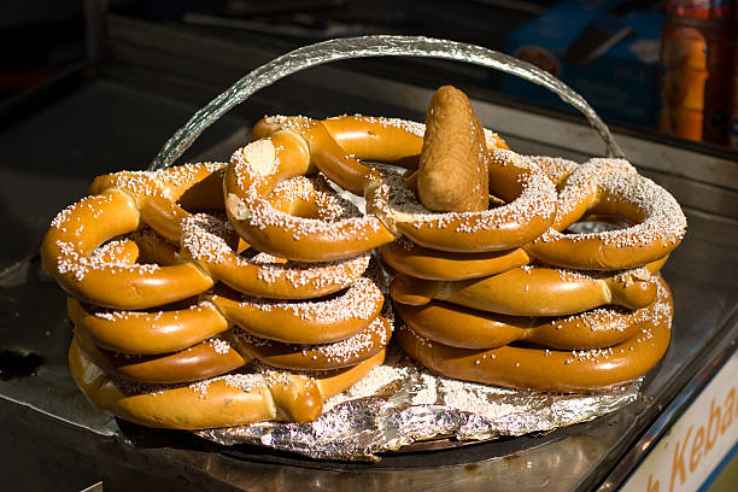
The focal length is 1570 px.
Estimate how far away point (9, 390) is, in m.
0.924
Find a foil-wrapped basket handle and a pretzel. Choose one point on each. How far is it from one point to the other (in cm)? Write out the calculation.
Foil-wrapped basket handle: at (373, 51), depth ≈ 91.7 cm
Pretzel: at (169, 221), depth ≈ 87.8 cm
Offset in the image plane ≈ 15.2 cm
Depth offset = 91.7 − 87.8 = 3.9 cm
Total distance = √(offset in the image plane² + depth offset²) = √(15.2² + 3.9²) = 15.7 cm
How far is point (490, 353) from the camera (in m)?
0.897
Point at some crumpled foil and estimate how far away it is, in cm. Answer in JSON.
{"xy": [420, 414], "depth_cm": 87.4}
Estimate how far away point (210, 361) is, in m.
0.850
